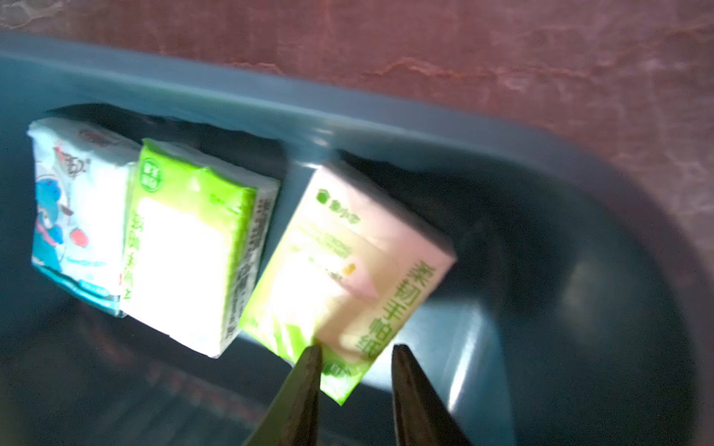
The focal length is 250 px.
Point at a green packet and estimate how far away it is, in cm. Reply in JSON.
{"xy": [360, 261], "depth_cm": 8.4}
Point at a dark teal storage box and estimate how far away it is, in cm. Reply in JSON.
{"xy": [559, 338], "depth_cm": 7.1}
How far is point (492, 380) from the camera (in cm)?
10.1
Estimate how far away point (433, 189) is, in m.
0.10
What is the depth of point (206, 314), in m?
0.10
